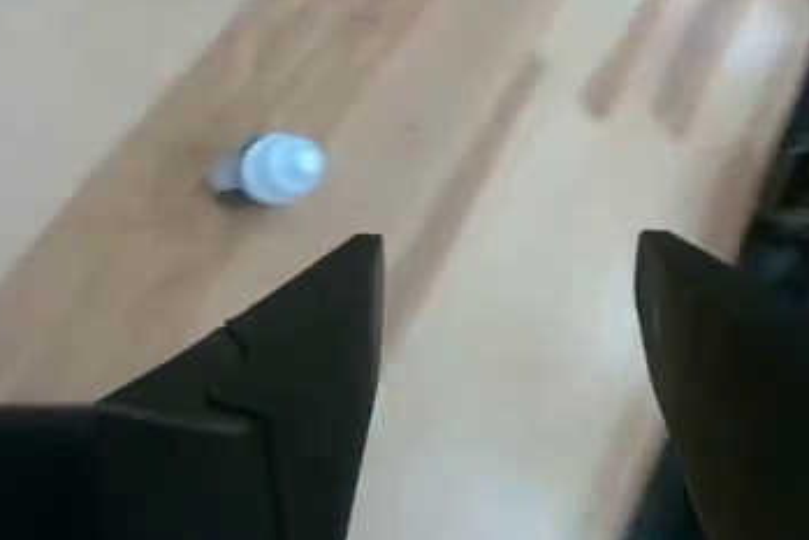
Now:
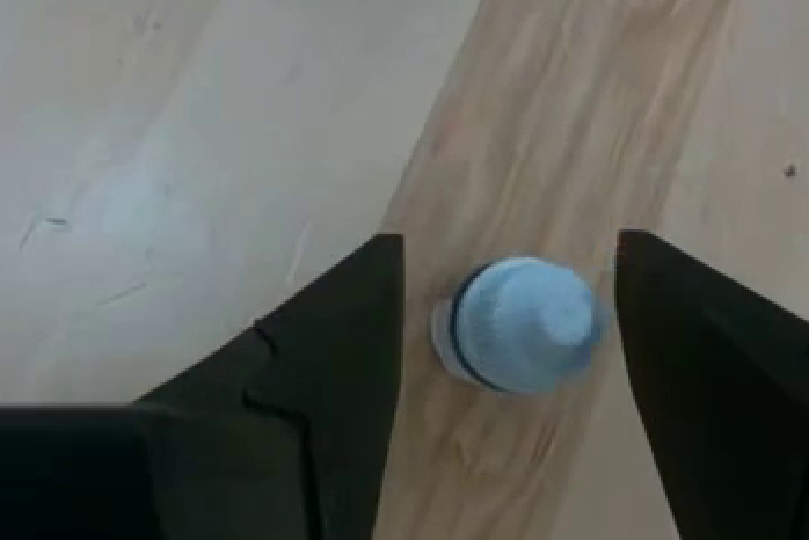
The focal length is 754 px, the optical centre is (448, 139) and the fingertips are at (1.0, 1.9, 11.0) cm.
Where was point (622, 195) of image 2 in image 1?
[321, 108]
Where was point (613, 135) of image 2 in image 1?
[326, 75]
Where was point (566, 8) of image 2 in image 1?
out of view
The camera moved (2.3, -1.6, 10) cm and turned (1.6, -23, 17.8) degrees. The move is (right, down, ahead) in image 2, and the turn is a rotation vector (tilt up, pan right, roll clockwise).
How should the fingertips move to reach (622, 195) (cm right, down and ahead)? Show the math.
Match in image 1: (321, 108)
Lens distortion: small
Without the rotation = (321, 108) rotated by (-1.6, 23, -17.8) degrees = (623, 122)
Shift in y = 122 - 195 = -73 px
Pixels from centre = 122 - 139 = -17 px
Depth = (focal length × move down - pixels from centre × move ahead) / shift = (754 × (-1.6) - (-17) × 10) / (-73) = (-1206.4 - (-170)) / (-73) = -1036.4 / (-73) = 14.2 cm
Right of the camera = (x - centre x) × depth / focal length = (622 - 448) × 14.2 / 754 = 3.3 cm
Down from the camera = (y - centre y) × depth / focal length = (195 - 139) × 14.2 / 754 = 1.1 cm
Offset = (right, down, depth) - fingertips = (3.3, 1.1, 14.2) - (1.0, 1.9, 11.0) = (2.3, -0.8, 3.2) cm
Between the fingers? no
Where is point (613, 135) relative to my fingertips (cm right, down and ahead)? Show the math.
Match in image 1: (326, 75)
Lens distortion: small
Without the rotation = (326, 75) rotated by (-1.6, 23, -17.8) degrees = (617, 89)
Shift in y = 89 - 135 = -46 px
Pixels from centre = 89 - 139 = -50 px
Depth = (focal length × move down - pixels from centre × move ahead) / shift = (754 × (-1.6) - (-50) × 10) / (-46) = (-1206.4 - (-500)) / (-46) = -706.4 / (-46) = 15.4 cm
Right of the camera = (x - centre x) × depth / focal length = (613 - 448) × 15.4 / 754 = 3.4 cm
Down from the camera = (y - centre y) × depth / focal length = (135 - 139) × 15.4 / 754 = -0.1 cm
Offset = (right, down, depth) - fingertips = (3.4, -0.1, 15.4) - (1.0, 1.9, 11.0) = (2.4, -2.0, 4.4) cm
Between the fingers? no
